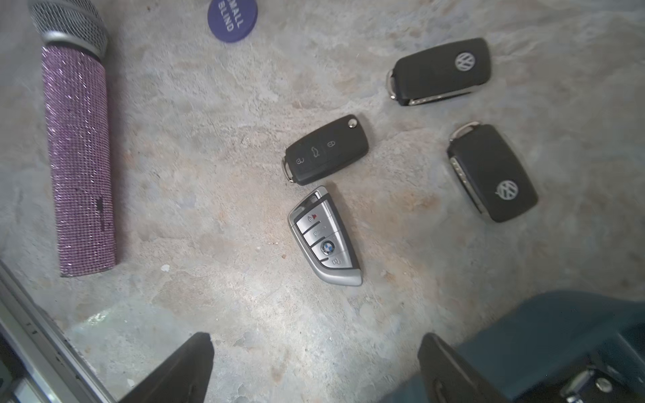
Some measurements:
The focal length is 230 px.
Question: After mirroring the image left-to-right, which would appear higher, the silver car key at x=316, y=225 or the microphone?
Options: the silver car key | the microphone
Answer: the microphone

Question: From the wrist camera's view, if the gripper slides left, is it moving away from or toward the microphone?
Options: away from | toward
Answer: toward

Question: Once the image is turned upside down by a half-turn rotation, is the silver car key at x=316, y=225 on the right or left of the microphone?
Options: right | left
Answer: left

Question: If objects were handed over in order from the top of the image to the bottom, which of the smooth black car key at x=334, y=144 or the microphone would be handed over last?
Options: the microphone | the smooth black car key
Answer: the smooth black car key

